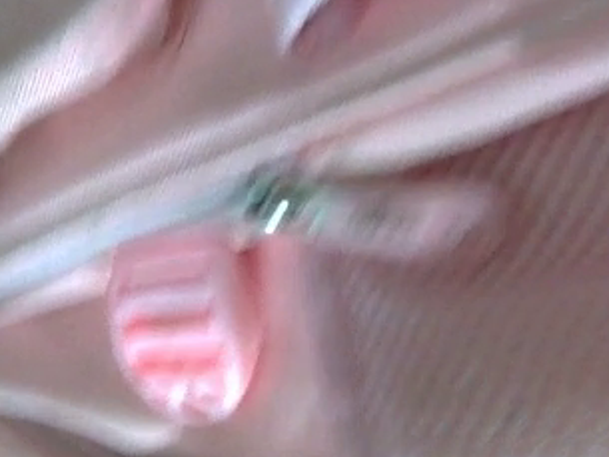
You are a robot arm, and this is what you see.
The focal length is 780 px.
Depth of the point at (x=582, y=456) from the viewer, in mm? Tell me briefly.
In this image, the depth of the point at (x=582, y=456) is roughly 118 millimeters.
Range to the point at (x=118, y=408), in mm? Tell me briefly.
The range from the camera to the point at (x=118, y=408) is 174 millimeters.
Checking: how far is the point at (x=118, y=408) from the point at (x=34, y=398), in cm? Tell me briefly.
The 3D distance between the point at (x=118, y=408) and the point at (x=34, y=398) comes to 2.3 centimeters.
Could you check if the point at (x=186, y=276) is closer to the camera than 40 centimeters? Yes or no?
yes
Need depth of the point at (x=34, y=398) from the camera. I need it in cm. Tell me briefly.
Seen from the camera, the point at (x=34, y=398) lies at a depth of 18.2 centimeters.
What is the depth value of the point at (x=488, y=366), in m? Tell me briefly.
The camera is separated from the point at (x=488, y=366) by 0.127 meters.
